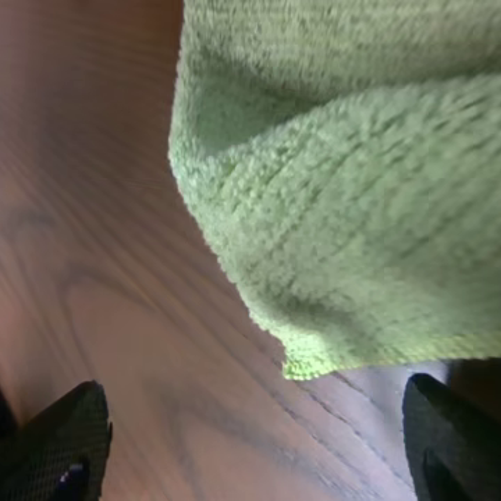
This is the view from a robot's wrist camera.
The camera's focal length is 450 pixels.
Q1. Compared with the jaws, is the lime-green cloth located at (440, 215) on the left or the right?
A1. right

